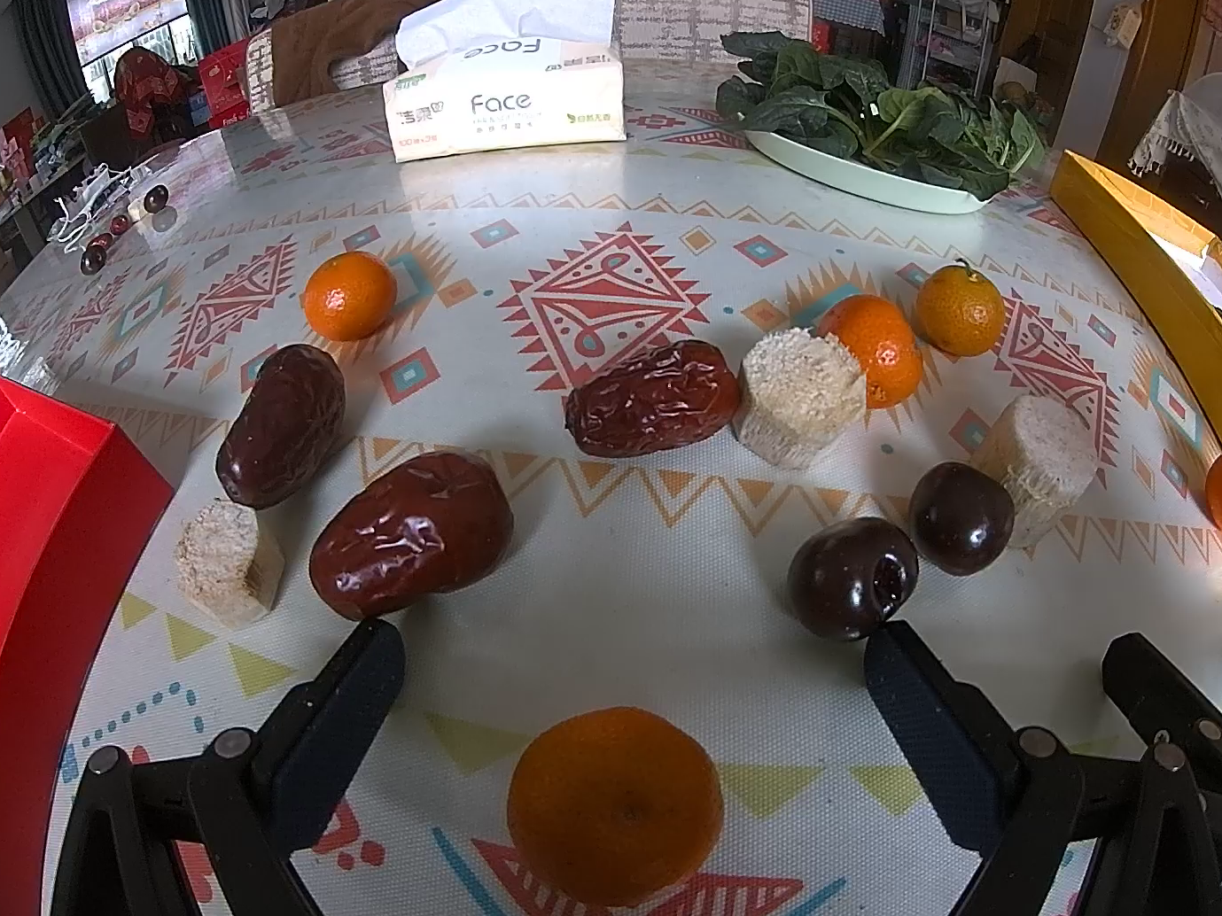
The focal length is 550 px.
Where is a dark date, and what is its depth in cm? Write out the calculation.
Position in the image: (671, 394)
Edge pixels: (576, 442), (728, 369)
Apparent span = √((728 − 576)² + (442 − 369)²) = 169 px
Real span ≈ 4.0 cm
Distance from the camera = focal length × real span ÷ apparent span = 550 × 4.0 ÷ 169 = 13.0 cm
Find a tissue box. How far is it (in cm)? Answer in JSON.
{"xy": [528, 90], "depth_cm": 23.6}
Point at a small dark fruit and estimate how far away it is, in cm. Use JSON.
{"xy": [858, 570], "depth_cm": 9.6}
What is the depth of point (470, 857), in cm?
8.4
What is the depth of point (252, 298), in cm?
19.3
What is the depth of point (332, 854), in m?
0.080
